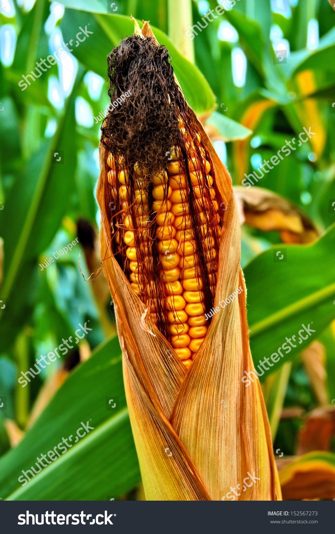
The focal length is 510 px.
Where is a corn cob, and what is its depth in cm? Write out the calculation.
Position in the image: (168, 231)
Edges: (142, 44), (187, 367)
Span in pixels = √((187 − 142)² + (367 − 44)²) = 326 px
True span ≈ 13.2 cm
Distance = focal length × true span ÷ span in pixels = 510 × 13.2 ÷ 326 = 20.7 cm
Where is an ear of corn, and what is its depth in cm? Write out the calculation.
Position in the image: (171, 321)
Edges: (145, 26), (212, 497)
Span in pixels = √((212 − 145)² + (497 − 26)²) = 476 px
True span ≈ 19.8 cm
Distance = focal length × true span ÷ span in pixels = 510 × 19.8 ÷ 476 = 21.2 cm
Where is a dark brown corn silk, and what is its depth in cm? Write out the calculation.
Position in the image: (144, 161)
Edges: (137, 37), (170, 340)
Span in pixels = √((170 − 137)² + (340 − 37)²) = 305 px
True span ≈ 12.2 cm
Distance = focal length × true span ÷ span in pixels = 510 × 12.2 ÷ 305 = 20.4 cm
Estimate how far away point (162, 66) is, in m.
0.207
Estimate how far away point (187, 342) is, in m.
0.214
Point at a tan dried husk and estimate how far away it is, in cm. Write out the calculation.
Position in the image: (198, 393)
Edges: (198, 124), (211, 498)
Span in pixels = √((211 − 198)² + (498 − 124)²) = 374 px
True span ≈ 16.0 cm
Distance = focal length × true span ÷ span in pixels = 510 × 16.0 ÷ 374 = 21.8 cm
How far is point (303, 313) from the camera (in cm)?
28.3
